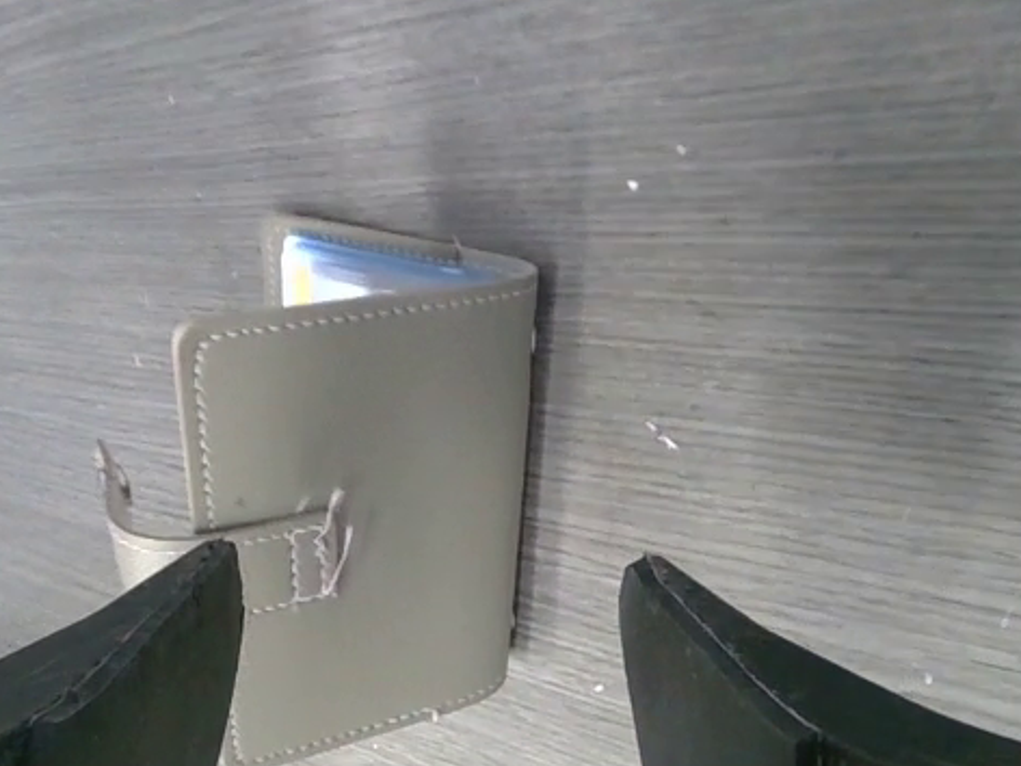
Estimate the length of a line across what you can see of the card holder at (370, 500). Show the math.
True span ≈ 12.9 cm
Opposite edges: (289, 760), (329, 218)
Span in the image = sqrt((329 - 289)^2 + (760 - 218)^2) = 543 px
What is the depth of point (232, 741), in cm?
20.1
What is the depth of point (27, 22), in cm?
27.7
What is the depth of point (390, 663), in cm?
21.5
